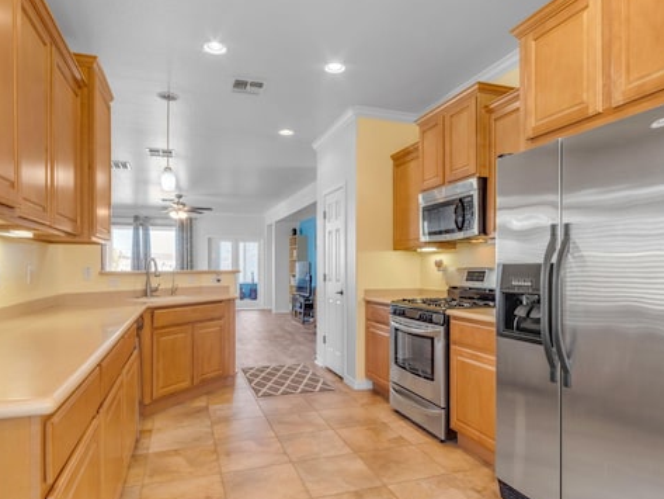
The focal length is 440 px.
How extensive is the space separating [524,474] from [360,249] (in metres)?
2.52

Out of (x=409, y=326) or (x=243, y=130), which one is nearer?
(x=409, y=326)

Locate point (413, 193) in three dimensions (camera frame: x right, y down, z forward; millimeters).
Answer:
(745, -513, 4075)

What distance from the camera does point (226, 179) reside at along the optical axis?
769 centimetres

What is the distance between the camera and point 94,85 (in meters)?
2.81

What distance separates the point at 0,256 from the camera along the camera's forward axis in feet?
7.74

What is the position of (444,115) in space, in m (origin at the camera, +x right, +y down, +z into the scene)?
(0.87, -1.03, 3.46)

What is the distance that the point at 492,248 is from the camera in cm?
350

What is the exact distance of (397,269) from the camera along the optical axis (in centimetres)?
442

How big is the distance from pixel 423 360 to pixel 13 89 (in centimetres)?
279

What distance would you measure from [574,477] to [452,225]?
6.17ft

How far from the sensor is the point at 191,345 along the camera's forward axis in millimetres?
3816

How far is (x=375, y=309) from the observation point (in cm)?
407

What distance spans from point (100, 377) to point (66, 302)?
2127mm

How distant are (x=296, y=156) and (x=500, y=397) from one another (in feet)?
15.2

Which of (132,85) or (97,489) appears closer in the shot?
(97,489)

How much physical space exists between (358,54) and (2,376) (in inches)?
115

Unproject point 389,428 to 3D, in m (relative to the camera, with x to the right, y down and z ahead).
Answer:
(0.43, 1.33, 3.25)

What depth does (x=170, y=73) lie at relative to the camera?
353 cm

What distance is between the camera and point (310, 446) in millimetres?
2906

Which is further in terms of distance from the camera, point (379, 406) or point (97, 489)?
point (379, 406)

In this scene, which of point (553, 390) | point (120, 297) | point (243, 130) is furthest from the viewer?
point (243, 130)

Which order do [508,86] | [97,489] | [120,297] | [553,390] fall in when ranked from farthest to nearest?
[120,297] > [508,86] > [553,390] > [97,489]
